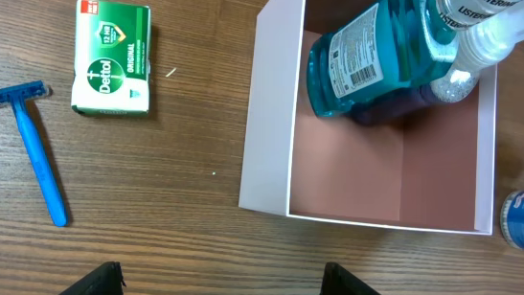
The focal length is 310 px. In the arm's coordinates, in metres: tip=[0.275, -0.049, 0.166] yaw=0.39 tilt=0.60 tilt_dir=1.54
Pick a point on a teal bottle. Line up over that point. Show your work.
Teal bottle: at (390, 52)
Where the gripper would land: (164, 222)
Error right in the image ≈ 0.144 m
Error up in the image ≈ 0.127 m
Image right, in the arm's axes = (cos(yaw), sin(yaw)) = (cos(0.39), sin(0.39)) = (0.925, 0.380)
Image up, in the arm's axes = (-sin(yaw), cos(yaw)) = (-0.380, 0.925)
Move = error right · image right + error up · image up = 0.144 · (0.925, 0.380) + 0.127 · (-0.380, 0.925) = (0.085, 0.172) m
Target = tip + move = (0.275, -0.049) + (0.085, 0.172) = (0.360, 0.123) m
Distance to move = √(0.085² + 0.172²) = 0.192 m
Lined up before the move (within 0.02 m)? 0.192 ≥ 0.02, so no
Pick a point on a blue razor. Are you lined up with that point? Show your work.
Blue razor: at (13, 95)
Where the gripper would land: (164, 222)
Error right in the image ≈ -0.117 m
Error up in the image ≈ 0.097 m
Image right, in the arm's axes = (cos(yaw), sin(yaw)) = (cos(0.39), sin(0.39)) = (0.925, 0.380)
Image up, in the arm's axes = (-sin(yaw), cos(yaw)) = (-0.380, 0.925)
Move = error right · image right + error up · image up = -0.117 · (0.925, 0.380) + 0.097 · (-0.380, 0.925) = (-0.145, 0.045) m
Target = tip + move = (0.275, -0.049) + (-0.145, 0.045) = (0.130, -0.004) m
Distance to move = √((-0.145)² + 0.045²) = 0.152 m
Lined up (within 0.02 m)? 0.152 ≥ 0.02, so no
